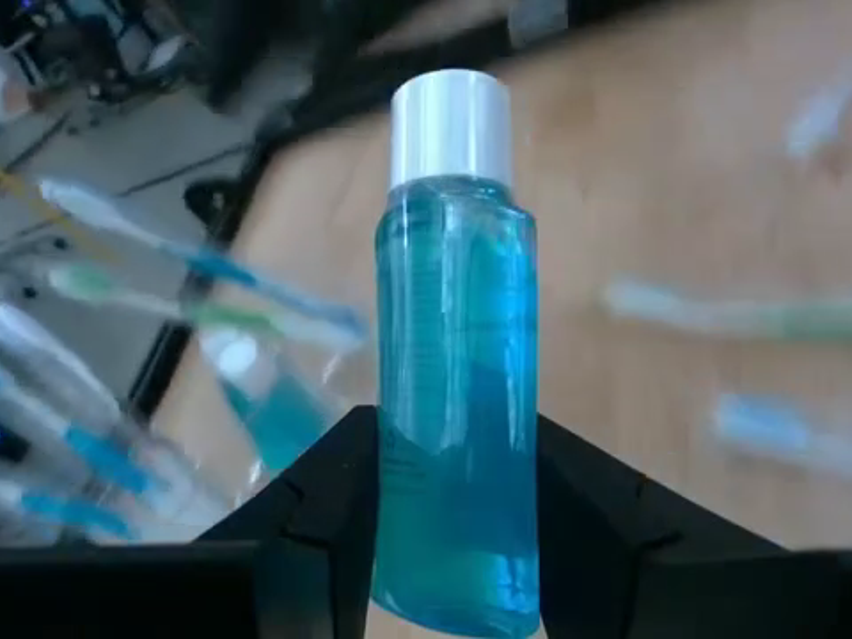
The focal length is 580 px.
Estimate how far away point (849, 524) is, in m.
0.206
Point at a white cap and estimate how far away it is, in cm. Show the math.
Location: (449, 121)
Endpoints: (391, 128), (510, 128)
Size in pixels = 510 - 391 = 119 px
Actual size: about 2.0 cm
Distance = focal length * actual size / size in pixels = 580 * 2.0 / 119 = 9.7 cm
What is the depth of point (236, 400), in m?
0.302
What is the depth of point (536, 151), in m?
0.418
